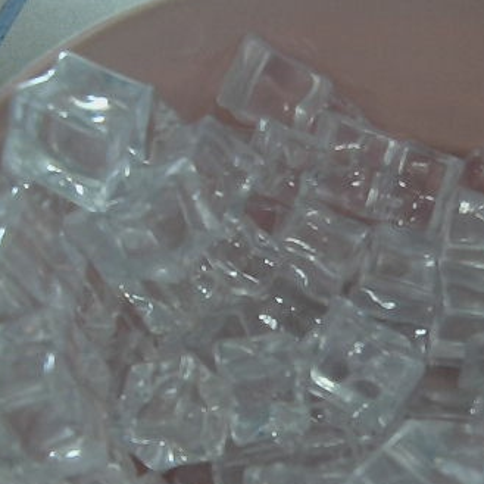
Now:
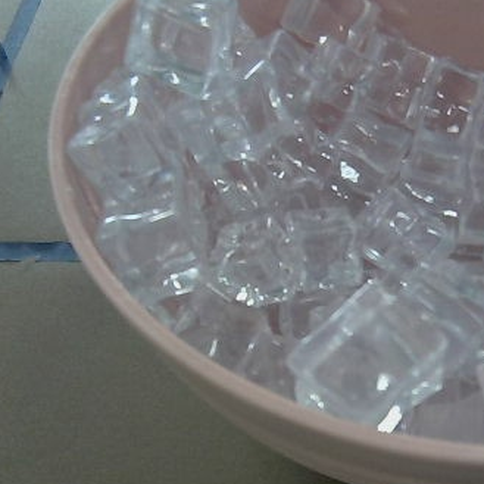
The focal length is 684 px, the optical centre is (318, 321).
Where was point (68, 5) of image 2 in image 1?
[34, 41]
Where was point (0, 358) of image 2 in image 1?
out of view
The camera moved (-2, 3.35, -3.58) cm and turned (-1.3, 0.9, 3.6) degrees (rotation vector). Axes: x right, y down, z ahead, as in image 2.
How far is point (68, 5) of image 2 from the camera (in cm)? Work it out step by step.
Match in image 1: (34, 41)
Lens distortion: small
With the camera's turn undone = (34, 41) rotated by (1.3, -0.9, -3.6) degrees = (1, 40)
Parallax in x = 1 - 68 = -67 px
Pixels from centre = 1 - 318 = -317 px
Depth = (focal length * move right - pixels from centre * move ahead) / parallax = (684 * (-2) - (-317) * (-3.58)) / (-67) = (-1368 - 1134.86) / (-67) = -2502.86 / (-67) = 37.4 cm
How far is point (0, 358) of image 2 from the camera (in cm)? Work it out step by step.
Match in image 1: out of view, so can't triangulate
Depth by eye ≈ 24.1 cm
